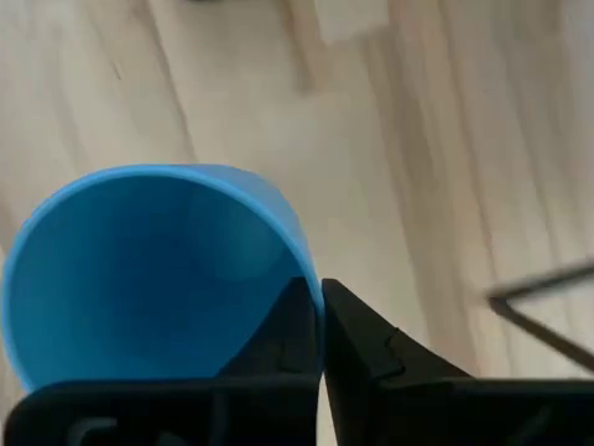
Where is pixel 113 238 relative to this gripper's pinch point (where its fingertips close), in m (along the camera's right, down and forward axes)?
(-0.068, -0.014, 0.020)

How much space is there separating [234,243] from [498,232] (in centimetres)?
17.7

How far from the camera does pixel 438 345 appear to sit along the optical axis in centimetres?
26.7

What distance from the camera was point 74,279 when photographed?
0.114 m

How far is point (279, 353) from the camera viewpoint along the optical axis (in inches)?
2.60

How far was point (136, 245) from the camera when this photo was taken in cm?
14.2

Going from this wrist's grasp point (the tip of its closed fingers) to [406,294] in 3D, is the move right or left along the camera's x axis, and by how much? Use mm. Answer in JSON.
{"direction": "right", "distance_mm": 63}

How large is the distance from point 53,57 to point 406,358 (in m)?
0.270

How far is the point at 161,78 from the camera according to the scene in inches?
9.56

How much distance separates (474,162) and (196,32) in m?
0.188

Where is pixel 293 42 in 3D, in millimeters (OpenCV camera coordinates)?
(-2, -108, 242)

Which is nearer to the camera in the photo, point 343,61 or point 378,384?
point 378,384

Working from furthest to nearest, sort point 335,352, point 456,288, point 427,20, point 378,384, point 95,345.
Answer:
point 456,288, point 427,20, point 95,345, point 335,352, point 378,384

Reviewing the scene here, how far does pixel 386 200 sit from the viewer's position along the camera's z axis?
25.5 centimetres

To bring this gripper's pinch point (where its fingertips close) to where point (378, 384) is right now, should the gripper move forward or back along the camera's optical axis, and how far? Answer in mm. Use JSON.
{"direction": "back", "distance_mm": 52}

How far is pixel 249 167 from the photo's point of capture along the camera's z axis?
0.250 metres

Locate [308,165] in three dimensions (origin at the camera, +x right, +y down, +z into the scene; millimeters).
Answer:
(7, -36, 251)

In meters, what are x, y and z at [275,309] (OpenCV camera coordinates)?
(-0.005, 0.018, 0.086)

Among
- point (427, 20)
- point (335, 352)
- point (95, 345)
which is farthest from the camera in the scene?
point (427, 20)

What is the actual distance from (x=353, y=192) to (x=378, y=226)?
0.087ft

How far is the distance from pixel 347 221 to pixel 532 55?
0.491 feet

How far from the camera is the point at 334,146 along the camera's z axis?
0.250 metres

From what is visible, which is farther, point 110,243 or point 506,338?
point 506,338

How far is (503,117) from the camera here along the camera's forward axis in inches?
9.85

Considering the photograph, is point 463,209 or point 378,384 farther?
point 463,209

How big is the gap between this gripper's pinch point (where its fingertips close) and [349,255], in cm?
15.1
